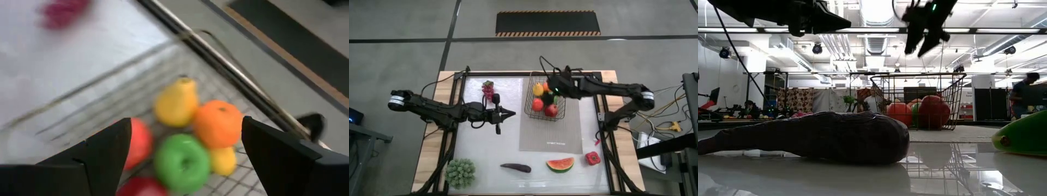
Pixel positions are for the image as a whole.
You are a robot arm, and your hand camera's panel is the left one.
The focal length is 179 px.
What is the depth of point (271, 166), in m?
0.079
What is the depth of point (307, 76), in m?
1.536
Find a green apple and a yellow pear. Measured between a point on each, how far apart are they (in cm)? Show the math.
Green apple: pixel (181, 159), depth ≈ 23.3 cm
Yellow pear: pixel (177, 102), depth ≈ 26.0 cm
Gap across the image ≈ 7.5 cm
Depth gap = 26.0 - 23.3 = 2.7 cm
Straight-line distance = sqrt(gap across the image^2 + depth gap^2) = sqrt(7.5^2 + 2.7^2) = 8.0 cm
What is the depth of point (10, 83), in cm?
30.8
